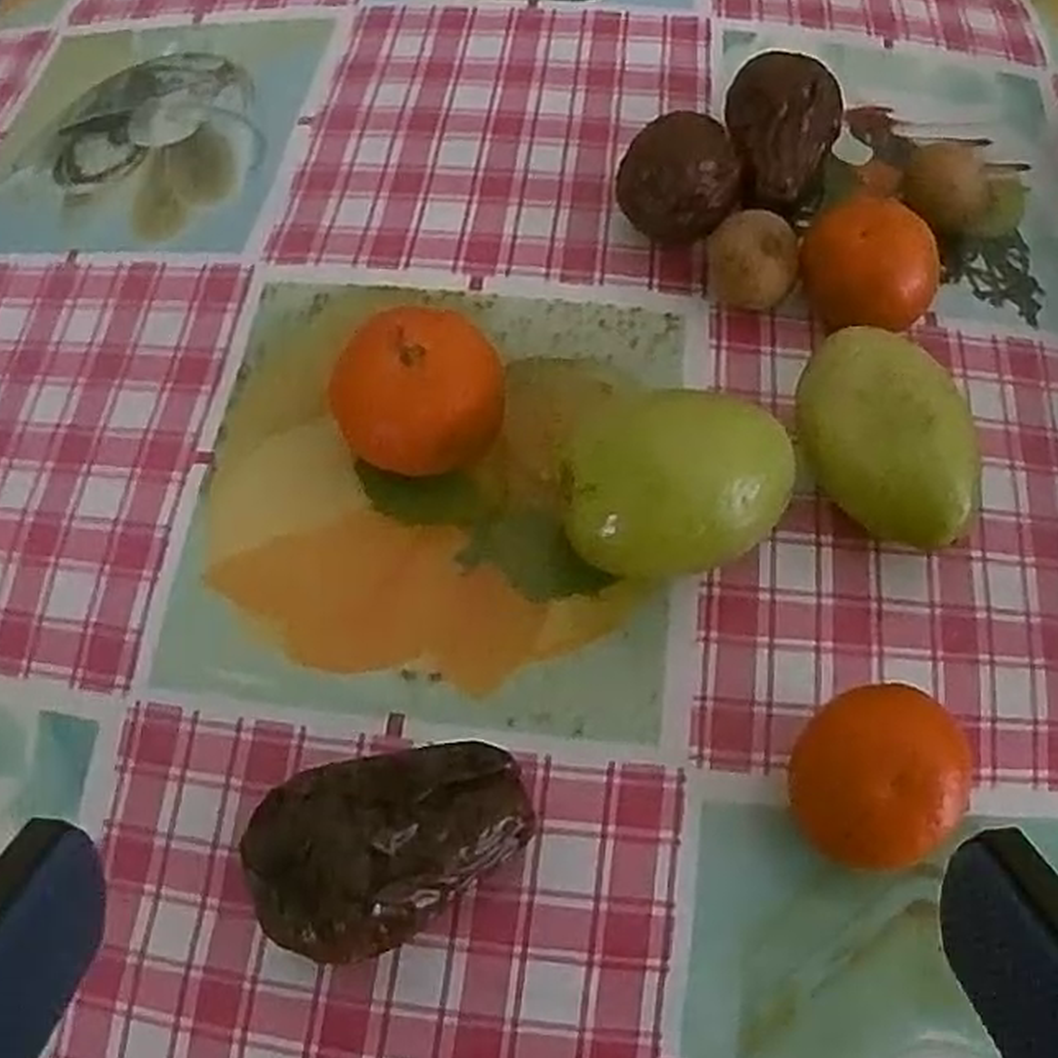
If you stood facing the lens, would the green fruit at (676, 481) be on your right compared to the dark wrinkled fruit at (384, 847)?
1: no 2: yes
1: no
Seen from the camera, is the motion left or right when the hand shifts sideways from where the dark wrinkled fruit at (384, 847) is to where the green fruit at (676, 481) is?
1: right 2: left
1: right
